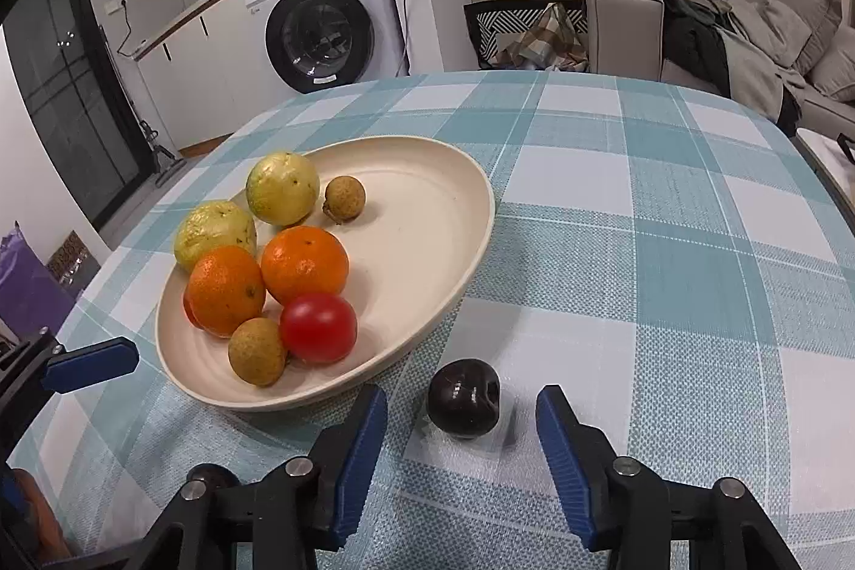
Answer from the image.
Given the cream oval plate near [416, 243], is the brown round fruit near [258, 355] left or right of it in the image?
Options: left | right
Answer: left
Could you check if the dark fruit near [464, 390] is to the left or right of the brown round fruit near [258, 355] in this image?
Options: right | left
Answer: right
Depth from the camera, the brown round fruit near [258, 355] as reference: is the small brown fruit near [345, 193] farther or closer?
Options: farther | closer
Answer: farther
